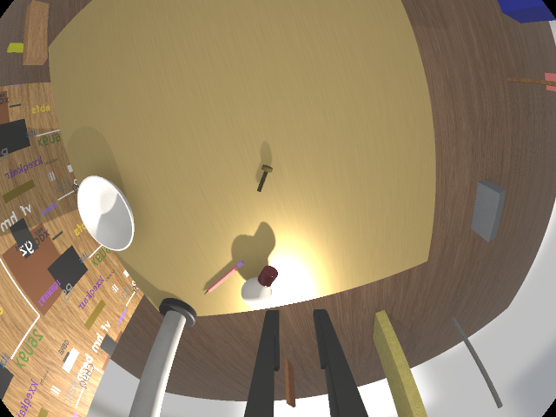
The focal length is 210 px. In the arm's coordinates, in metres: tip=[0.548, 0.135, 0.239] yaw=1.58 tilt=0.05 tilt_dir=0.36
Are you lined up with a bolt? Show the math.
Bolt: at (264, 175)
Spot straight below the gripper: (281, 179)
Error right in the image: about -0.024 m
Error up in the image: about 0.007 m
Image right, in the arm's axes = (cos(yaw), sin(yaw)) = (cos(1.58), sin(1.58)) = (-0.009, 1.000)
Image up, in the arm's axes = (-sin(yaw), cos(yaw)) = (-1.000, -0.009)
Move = error right * image right + error up * image up = -0.024 * (-0.009, 1.000) + 0.007 * (-1.000, -0.009) = (-0.007, -0.024) m
Goal = tip + move = (0.548, 0.135) + (-0.007, -0.024) = (0.541, 0.111) m
Length of the move = sqrt((-0.007)^2 + (-0.024)^2) = 0.025 m
Lined up (within 0.02 m)? 0.025 >= 0.02, so no
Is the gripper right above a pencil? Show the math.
Pencil: at (225, 276)
Spot straight below the gripper: (281, 179)
Error right in the image: about -0.096 m
Error up in the image: about -0.172 m
Image right, in the arm's axes = (cos(yaw), sin(yaw)) = (cos(1.58), sin(1.58)) = (-0.009, 1.000)
Image up, in the arm's axes = (-sin(yaw), cos(yaw)) = (-1.000, -0.009)
Move = error right * image right + error up * image up = -0.096 * (-0.009, 1.000) + (-0.172) * (-1.000, -0.009) = (0.173, -0.094) m
Goal = tip + move = (0.548, 0.135) + (0.173, -0.094) = (0.721, 0.041) m
Length of the move = sqrt(0.173^2 + (-0.094)^2) = 0.197 m
Lined up (within 0.02 m)? 0.197 >= 0.02, so no
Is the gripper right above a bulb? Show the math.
Bulb: at (259, 287)
Spot straight below the gripper: (281, 179)
Error right in the image: about -0.034 m
Error up in the image: about -0.164 m
Image right, in the arm's axes = (cos(yaw), sin(yaw)) = (cos(1.58), sin(1.58)) = (-0.009, 1.000)
Image up, in the arm's axes = (-sin(yaw), cos(yaw)) = (-1.000, -0.009)
Move = error right * image right + error up * image up = -0.034 * (-0.009, 1.000) + (-0.164) * (-1.000, -0.009) = (0.164, -0.033) m
Goal = tip + move = (0.548, 0.135) + (0.164, -0.033) = (0.712, 0.102) m
Length of the move = sqrt(0.164^2 + (-0.033)^2) = 0.167 m
Lined up (within 0.02 m)? 0.167 >= 0.02, so no
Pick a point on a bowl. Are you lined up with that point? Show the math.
Bowl: at (105, 213)
Spot straight below the gripper: (281, 179)
Error right in the image: about -0.325 m
Error up in the image: about -0.054 m
Image right, in the arm's axes = (cos(yaw), sin(yaw)) = (cos(1.58), sin(1.58)) = (-0.009, 1.000)
Image up, in the arm's axes = (-sin(yaw), cos(yaw)) = (-1.000, -0.009)
Move = error right * image right + error up * image up = -0.325 * (-0.009, 1.000) + (-0.054) * (-1.000, -0.009) = (0.057, -0.325) m
Goal = tip + move = (0.548, 0.135) + (0.057, -0.325) = (0.605, -0.190) m
Length of the move = sqrt(0.057^2 + (-0.325)^2) = 0.330 m
Lined up (within 0.02 m)? 0.330 >= 0.02, so no
